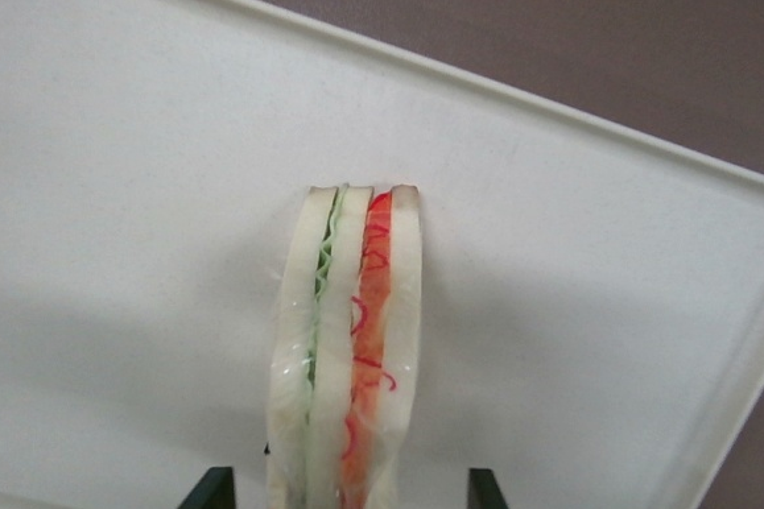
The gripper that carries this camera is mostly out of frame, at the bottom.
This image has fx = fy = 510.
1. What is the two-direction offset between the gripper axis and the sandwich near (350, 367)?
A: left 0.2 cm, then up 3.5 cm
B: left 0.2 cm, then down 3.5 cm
A
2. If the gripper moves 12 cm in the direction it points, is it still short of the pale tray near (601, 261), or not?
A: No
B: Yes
A
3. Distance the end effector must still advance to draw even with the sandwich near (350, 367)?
1.3 cm
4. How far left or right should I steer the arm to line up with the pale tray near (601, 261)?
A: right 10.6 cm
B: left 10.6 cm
A
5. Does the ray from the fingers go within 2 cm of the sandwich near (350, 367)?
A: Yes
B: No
B
